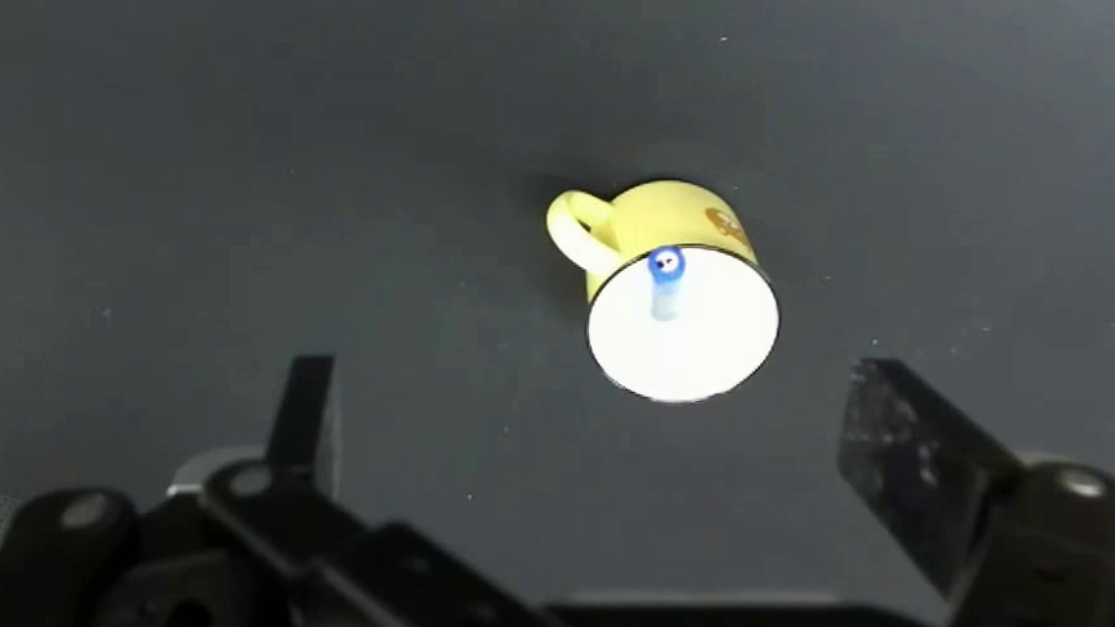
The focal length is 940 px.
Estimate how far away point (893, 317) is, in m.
0.554
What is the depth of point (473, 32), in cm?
48.7
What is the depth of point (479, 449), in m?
0.644
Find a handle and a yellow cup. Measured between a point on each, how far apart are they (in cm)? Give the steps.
Handle: at (578, 210), depth ~ 51.0 cm
Yellow cup: at (675, 357), depth ~ 47.7 cm
Difference across the image ~ 8.9 cm
Depth difference = 51.0 - 47.7 = 3.3 cm
Distance = sqrt(difference across the image**2 + depth difference**2) = sqrt(8.9**2 + 3.3**2) = 9.5 cm
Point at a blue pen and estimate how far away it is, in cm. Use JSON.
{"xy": [664, 258], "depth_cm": 43.2}
